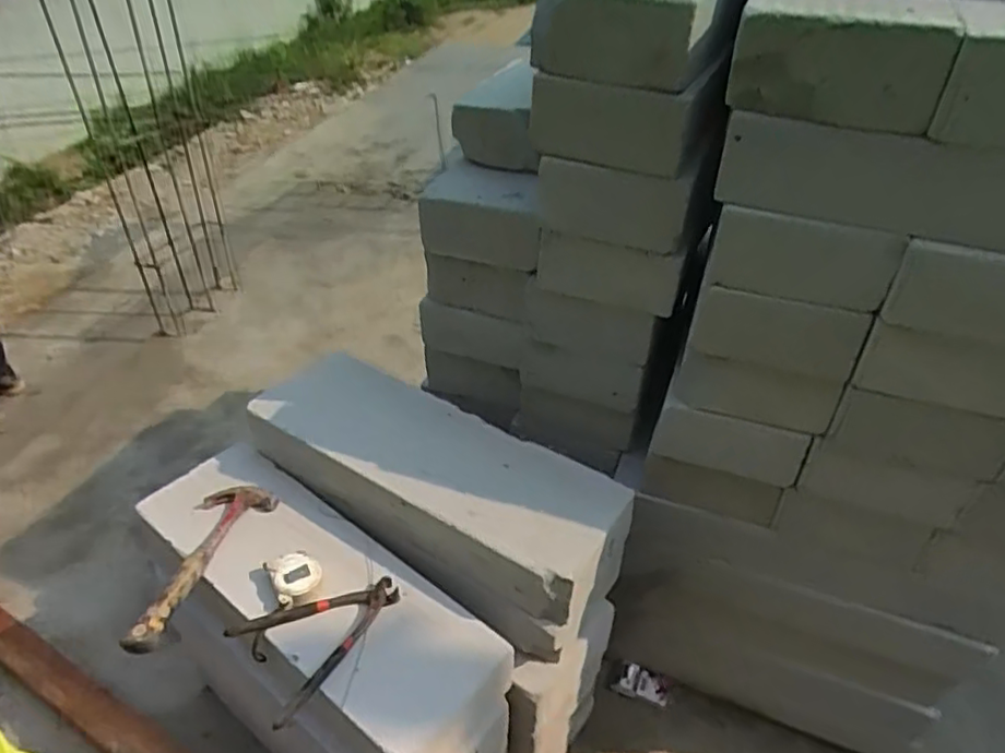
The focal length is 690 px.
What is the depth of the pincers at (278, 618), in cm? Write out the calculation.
Opposite edges: (390, 577), (273, 729)
Actual size ≈ 25.1 cm
Apparent size = √((390 - 273)² + (729 - 577)²) = 192 px
Distance = focal length · actual size / apparent size = 690 · 25.1 / 192 = 90.2 cm
